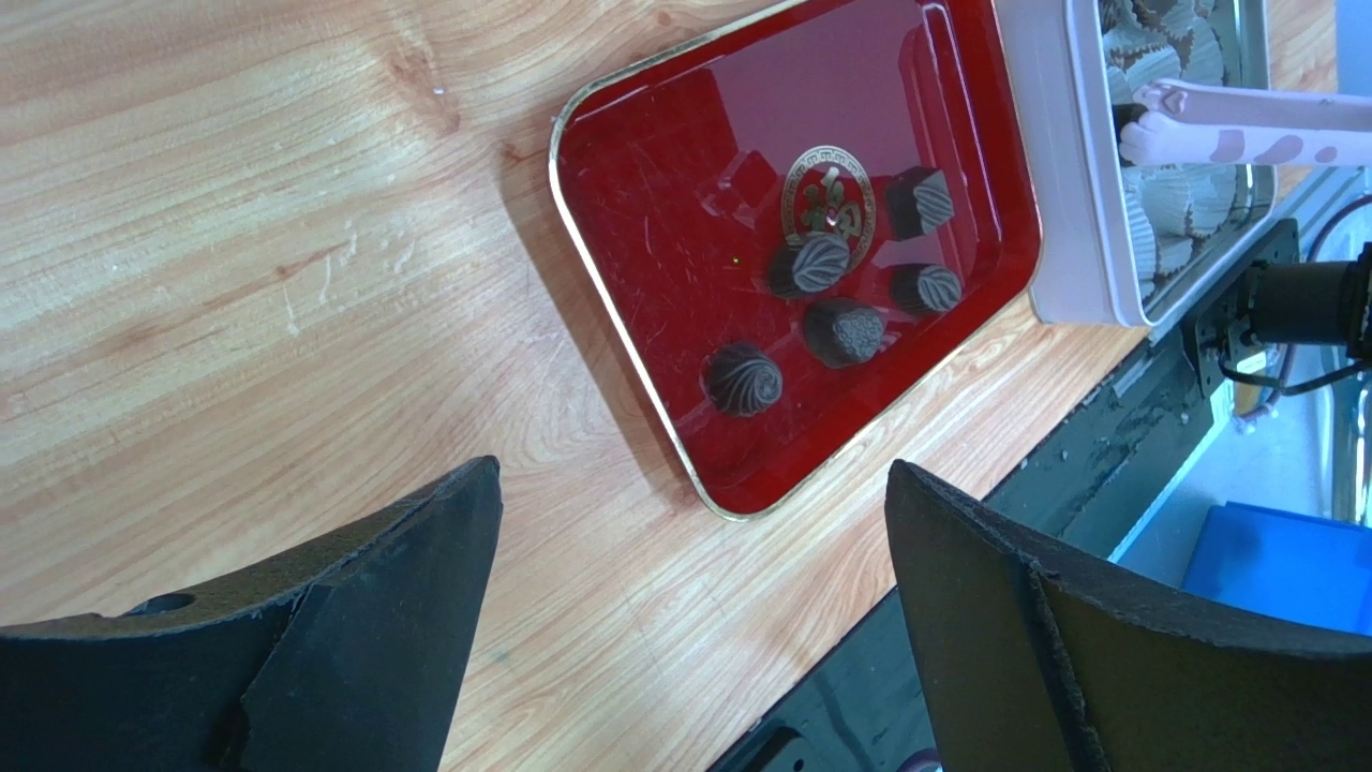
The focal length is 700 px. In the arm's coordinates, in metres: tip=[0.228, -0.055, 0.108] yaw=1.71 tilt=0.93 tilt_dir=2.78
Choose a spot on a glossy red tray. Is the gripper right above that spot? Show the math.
Glossy red tray: at (854, 87)
Spot straight below the gripper: (529, 422)
Error right in the picture ~ 0.144 m
Error up in the picture ~ 0.136 m
Picture right, in the arm's axes = (cos(yaw), sin(yaw)) = (cos(1.71), sin(1.71)) = (-0.139, 0.990)
Picture up, in the arm's axes = (-sin(yaw), cos(yaw)) = (-0.990, -0.139)
Move = error right * picture right + error up * picture up = 0.144 * (-0.139, 0.990) + 0.136 * (-0.990, -0.139) = (-0.155, 0.124) m
Target = tip + move = (0.228, -0.055) + (-0.155, 0.124) = (0.073, 0.069) m
Length of the move = sqrt((-0.155)**2 + 0.124**2) = 0.198 m
Lined up (within 0.02 m)? 0.198 >= 0.02, so no
